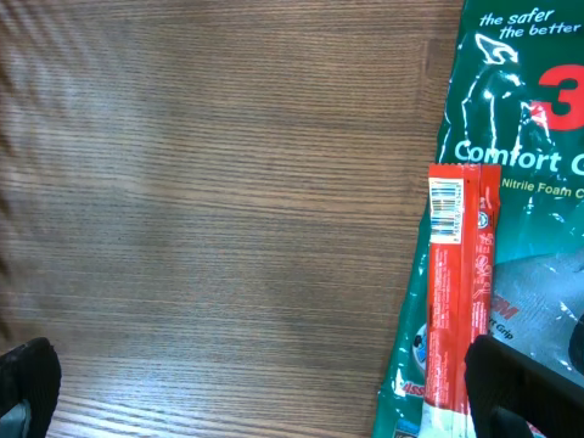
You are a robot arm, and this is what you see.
Query: left/right distance from the fingertips to the green packet
Tell me briefly.
Result: Something like 133mm to the right.
Query: left/right distance from the fingertips to the barcode strip
Tell me briefly.
Result: Something like 90mm to the right.
Query: Along the line the hand is pointing, how far ahead of the fingertips does the barcode strip lie? Tell me briefly.
Result: Around 110mm forward.
Query: please estimate depth for the green packet
Tell me briefly.
Result: Close to 181mm.
